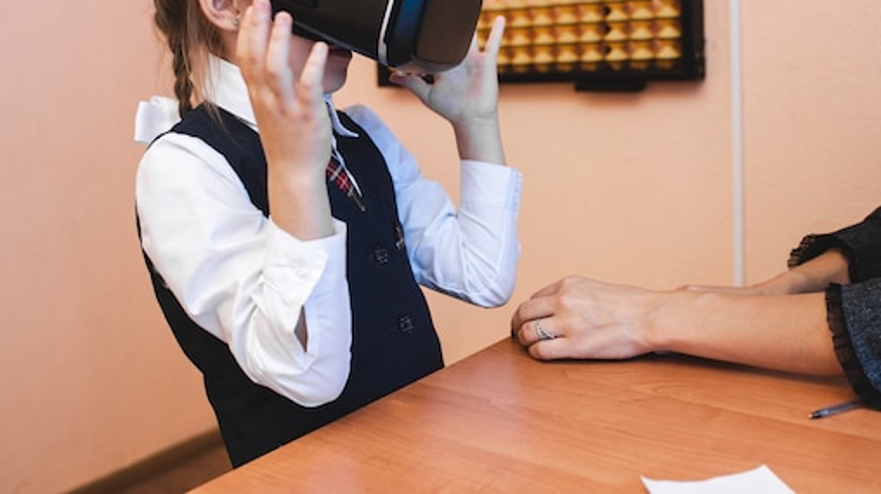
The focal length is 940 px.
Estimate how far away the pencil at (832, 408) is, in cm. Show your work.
Edges: (809, 417), (861, 402)
True size across the line of sight ≈ 4.6 cm
Size in the image = √((861 − 809)² + (417 − 402)²) = 54 px
Depth = focal length × true size ÷ size in the image = 940 × 4.6 ÷ 54 = 80.1 cm
